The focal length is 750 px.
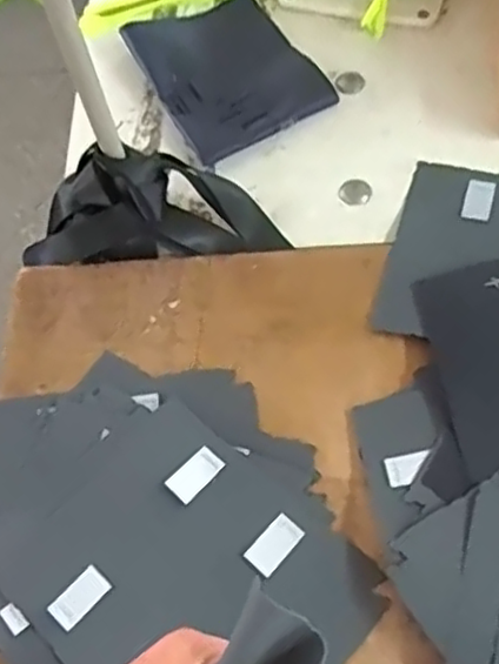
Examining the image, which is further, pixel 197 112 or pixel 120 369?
pixel 197 112

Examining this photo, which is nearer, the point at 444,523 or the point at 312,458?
the point at 444,523

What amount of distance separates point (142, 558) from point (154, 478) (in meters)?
0.051

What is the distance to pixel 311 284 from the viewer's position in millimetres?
552

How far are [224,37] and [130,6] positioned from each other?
10.1 cm

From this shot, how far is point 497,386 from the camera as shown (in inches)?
18.87

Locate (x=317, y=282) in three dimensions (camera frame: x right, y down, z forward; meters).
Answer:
(0.050, -0.036, 0.552)

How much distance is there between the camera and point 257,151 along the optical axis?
0.630 meters

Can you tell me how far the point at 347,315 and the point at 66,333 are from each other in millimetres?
212

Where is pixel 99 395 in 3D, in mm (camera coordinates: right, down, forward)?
(-105, 45, 525)

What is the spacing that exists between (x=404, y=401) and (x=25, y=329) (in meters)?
0.289

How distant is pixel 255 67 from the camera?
0.661 meters

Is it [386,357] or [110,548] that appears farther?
[386,357]

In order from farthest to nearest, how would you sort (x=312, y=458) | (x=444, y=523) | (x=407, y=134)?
(x=407, y=134), (x=312, y=458), (x=444, y=523)

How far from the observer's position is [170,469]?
1.581ft

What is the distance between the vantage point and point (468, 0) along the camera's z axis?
65.9cm

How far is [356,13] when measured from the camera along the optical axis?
0.687 m

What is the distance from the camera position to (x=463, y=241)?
559mm

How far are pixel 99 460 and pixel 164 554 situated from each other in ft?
0.256

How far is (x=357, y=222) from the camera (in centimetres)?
59.2

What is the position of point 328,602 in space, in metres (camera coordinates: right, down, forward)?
(0.048, 0.165, 0.445)

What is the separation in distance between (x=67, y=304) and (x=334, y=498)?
9.99 inches

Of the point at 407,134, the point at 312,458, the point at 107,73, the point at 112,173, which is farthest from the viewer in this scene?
the point at 107,73
